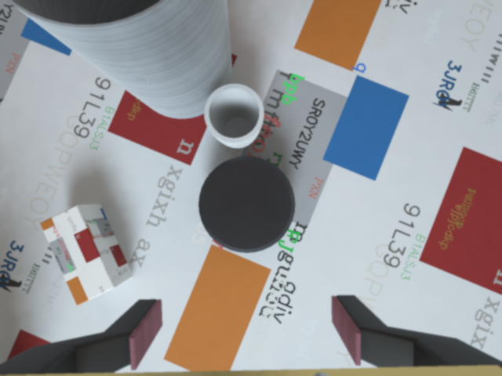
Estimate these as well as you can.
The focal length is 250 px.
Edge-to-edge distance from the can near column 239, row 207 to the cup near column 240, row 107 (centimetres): 0.9
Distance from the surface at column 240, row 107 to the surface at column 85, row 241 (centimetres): 18.1
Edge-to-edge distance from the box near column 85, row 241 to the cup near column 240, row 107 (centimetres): 13.4
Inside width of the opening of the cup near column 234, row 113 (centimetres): 4.0
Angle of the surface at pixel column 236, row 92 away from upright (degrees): 4
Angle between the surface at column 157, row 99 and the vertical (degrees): 3
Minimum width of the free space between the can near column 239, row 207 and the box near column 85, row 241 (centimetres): 9.1
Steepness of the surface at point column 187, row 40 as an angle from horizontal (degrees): 88
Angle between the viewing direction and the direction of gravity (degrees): 2
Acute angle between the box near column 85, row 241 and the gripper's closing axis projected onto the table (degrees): 65
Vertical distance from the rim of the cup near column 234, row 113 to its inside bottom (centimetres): 5.3
